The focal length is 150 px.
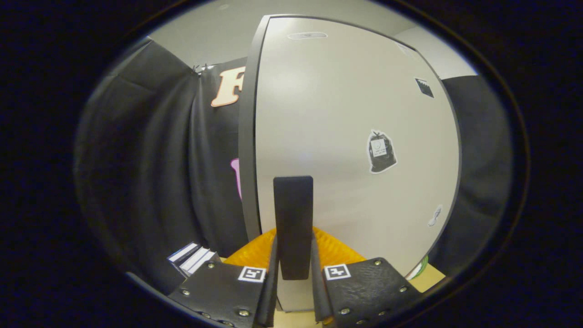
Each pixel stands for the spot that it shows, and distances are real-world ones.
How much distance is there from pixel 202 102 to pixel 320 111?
86.9cm

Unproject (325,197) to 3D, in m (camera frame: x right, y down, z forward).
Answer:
(0.030, 0.032, 0.146)

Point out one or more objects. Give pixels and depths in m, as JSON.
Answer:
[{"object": "pale shoe cabinet door", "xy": [346, 136], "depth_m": 0.142}, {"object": "dark upright door handle", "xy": [293, 218], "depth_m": 0.106}]

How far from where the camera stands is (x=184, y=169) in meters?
0.676

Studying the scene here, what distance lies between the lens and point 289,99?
5.42 inches

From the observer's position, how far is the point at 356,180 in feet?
0.478

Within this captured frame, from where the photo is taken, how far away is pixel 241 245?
70.8 centimetres

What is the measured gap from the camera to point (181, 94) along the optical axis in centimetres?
55.8

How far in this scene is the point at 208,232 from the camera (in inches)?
28.21

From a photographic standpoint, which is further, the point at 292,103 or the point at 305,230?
the point at 292,103

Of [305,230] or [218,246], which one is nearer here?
[305,230]

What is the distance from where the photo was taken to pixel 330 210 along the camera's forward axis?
0.147 m

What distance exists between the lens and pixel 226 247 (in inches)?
28.41

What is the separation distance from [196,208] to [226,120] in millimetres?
599

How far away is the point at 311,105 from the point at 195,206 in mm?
894

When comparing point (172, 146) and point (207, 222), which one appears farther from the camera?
point (207, 222)

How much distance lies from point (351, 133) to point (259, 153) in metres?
0.096

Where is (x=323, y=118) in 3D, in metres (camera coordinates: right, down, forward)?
(0.028, -0.059, 0.140)
